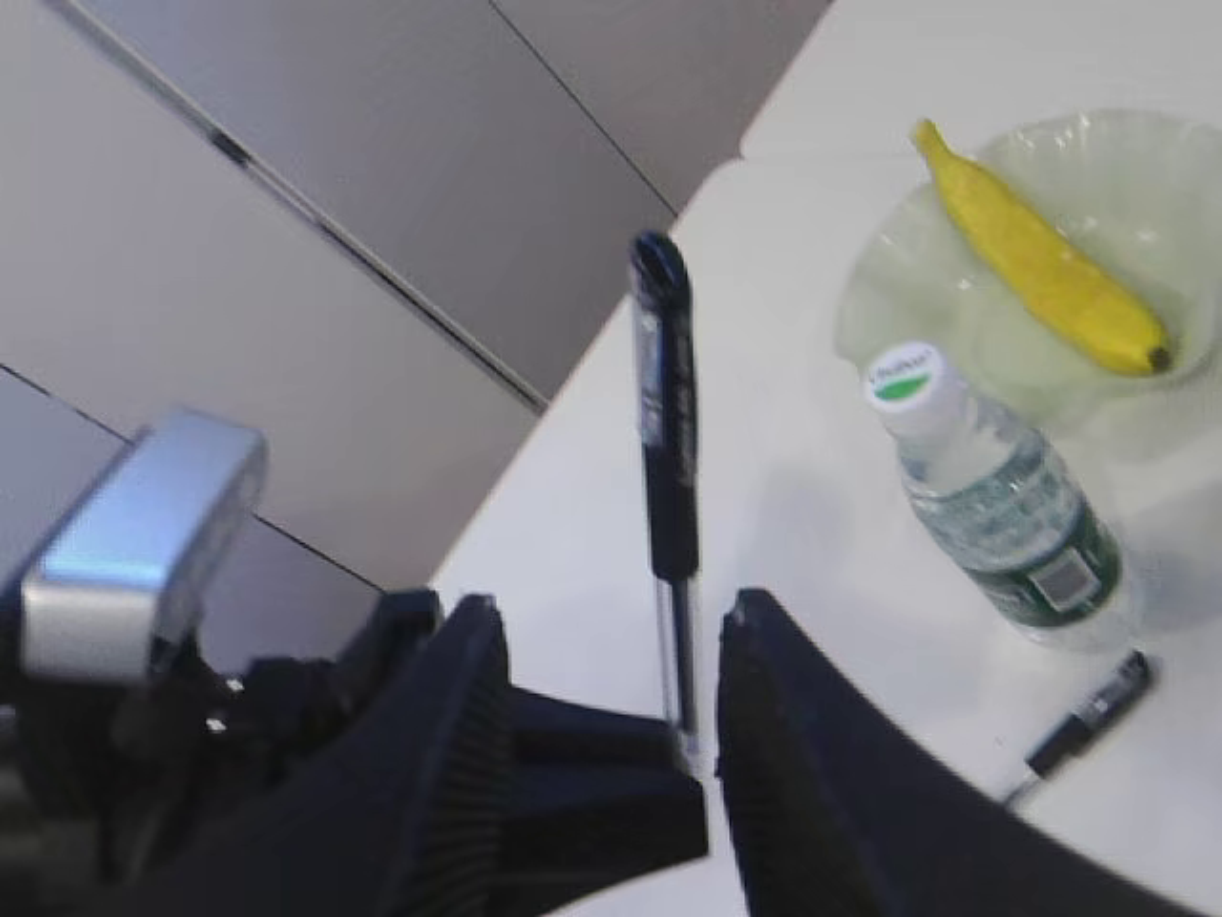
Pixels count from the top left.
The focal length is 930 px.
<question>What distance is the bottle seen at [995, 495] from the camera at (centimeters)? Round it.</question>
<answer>Around 37 centimeters.</answer>
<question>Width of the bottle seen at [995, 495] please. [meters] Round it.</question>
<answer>Something like 0.06 meters.</answer>
